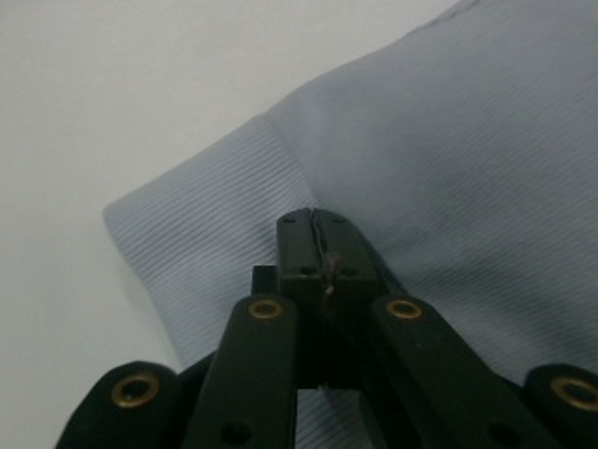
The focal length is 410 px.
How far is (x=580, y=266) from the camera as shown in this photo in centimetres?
9.6

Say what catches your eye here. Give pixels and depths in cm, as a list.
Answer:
- ribbed hem [202, 232]: 11.4 cm

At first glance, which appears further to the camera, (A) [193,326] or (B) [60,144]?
(B) [60,144]

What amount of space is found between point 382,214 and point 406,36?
0.080 m

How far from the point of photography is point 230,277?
0.108 meters

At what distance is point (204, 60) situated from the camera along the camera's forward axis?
0.540 feet

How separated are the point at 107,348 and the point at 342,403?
7.9 centimetres

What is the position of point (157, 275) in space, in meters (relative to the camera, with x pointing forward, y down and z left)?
(0.113, 0.015, 0.040)

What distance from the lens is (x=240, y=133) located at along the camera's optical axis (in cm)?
13.5

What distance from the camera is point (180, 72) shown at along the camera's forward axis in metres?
0.164

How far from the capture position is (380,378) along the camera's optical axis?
72mm

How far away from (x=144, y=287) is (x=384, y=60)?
11.3 centimetres

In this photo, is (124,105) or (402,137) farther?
(124,105)

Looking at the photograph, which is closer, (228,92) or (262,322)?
(262,322)

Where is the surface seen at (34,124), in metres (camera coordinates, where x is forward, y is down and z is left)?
(0.162, -0.042, 0.111)

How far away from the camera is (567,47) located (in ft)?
0.440

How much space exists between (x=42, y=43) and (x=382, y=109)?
16.2 cm

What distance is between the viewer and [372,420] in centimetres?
7.4
